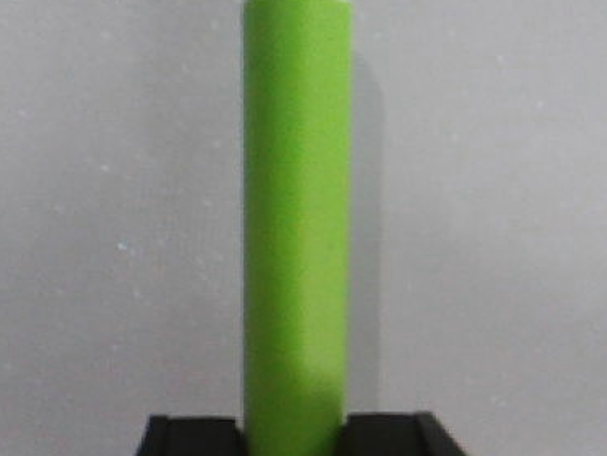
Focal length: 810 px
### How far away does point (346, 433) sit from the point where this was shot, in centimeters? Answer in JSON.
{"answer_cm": 10.5}

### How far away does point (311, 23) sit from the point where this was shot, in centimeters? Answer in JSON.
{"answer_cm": 9.9}

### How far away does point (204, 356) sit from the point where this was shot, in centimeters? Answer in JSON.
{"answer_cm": 13.9}

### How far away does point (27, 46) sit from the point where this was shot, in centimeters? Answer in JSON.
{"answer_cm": 13.9}

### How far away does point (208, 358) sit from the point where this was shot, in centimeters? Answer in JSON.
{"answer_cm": 13.9}

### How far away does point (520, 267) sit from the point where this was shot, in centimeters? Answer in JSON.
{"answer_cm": 13.5}

